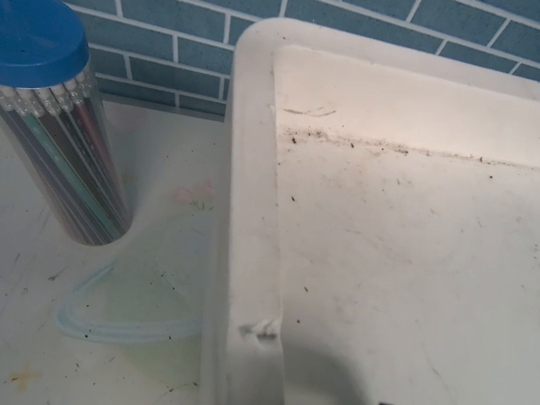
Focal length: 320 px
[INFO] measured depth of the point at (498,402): 103 mm
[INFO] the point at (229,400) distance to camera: 73 mm
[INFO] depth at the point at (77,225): 323 mm
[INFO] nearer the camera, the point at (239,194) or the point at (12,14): the point at (239,194)
